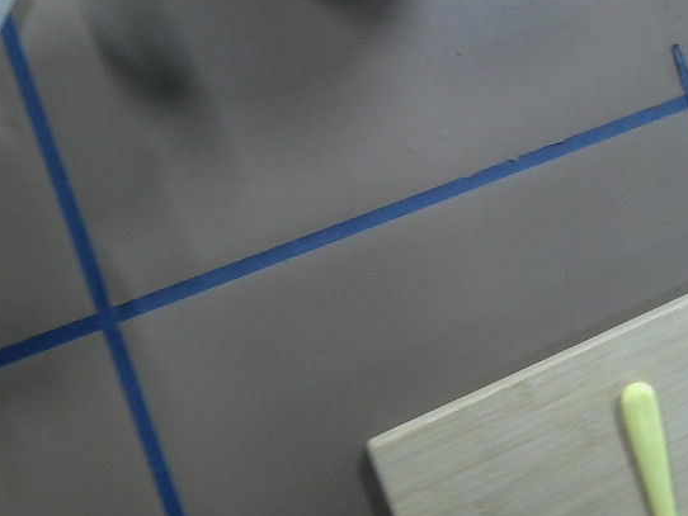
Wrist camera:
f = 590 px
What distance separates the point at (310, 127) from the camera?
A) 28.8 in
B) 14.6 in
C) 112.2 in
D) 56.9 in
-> B
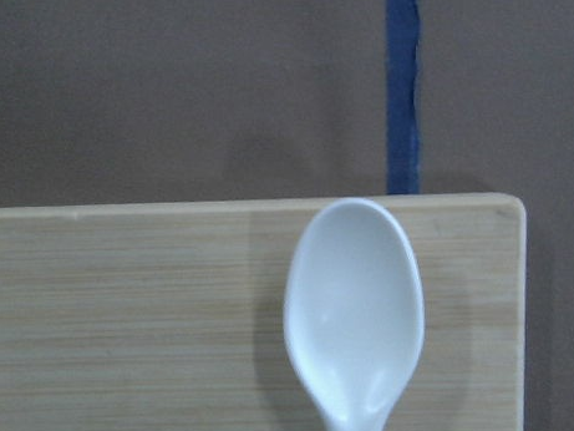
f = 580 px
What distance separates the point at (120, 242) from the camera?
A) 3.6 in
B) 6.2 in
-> B
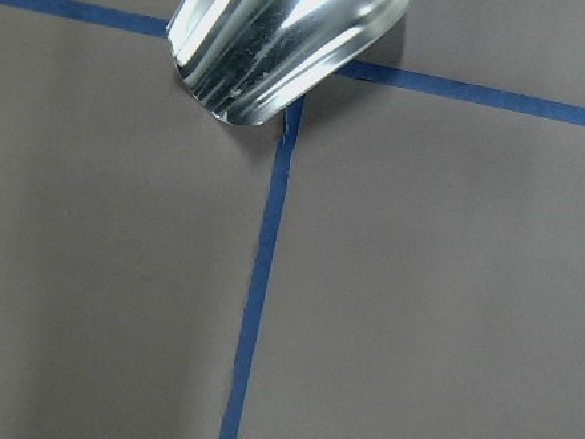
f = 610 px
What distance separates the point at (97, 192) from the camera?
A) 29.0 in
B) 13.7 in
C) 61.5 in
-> B
